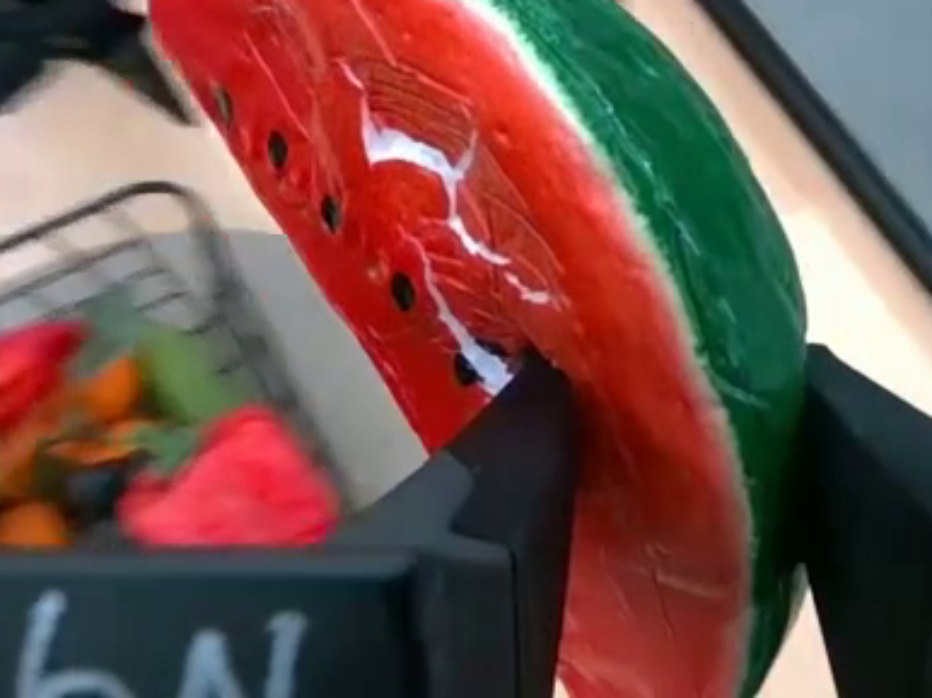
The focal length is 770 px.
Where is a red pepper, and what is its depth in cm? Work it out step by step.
Position in the image: (247, 496)
Opposite edges: (136, 475), (324, 475)
Span in pixels = 324 - 136 = 188 px
True span ~ 7.8 cm
Distance from the camera = focal length * true span / span in pixels = 770 * 7.8 / 188 = 31.9 cm
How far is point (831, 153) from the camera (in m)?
0.545
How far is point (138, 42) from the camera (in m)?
0.302
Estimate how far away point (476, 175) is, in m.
0.089
